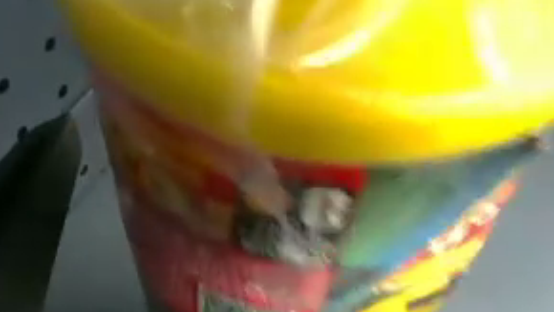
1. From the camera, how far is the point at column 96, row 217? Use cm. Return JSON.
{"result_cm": 29}
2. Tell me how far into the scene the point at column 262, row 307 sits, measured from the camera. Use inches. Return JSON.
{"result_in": 4}
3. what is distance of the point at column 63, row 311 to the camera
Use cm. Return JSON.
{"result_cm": 26}
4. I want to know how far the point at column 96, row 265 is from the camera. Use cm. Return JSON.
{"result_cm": 27}
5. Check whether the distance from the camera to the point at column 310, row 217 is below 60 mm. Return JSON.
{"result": false}
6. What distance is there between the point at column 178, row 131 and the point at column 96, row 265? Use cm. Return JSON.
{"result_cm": 22}
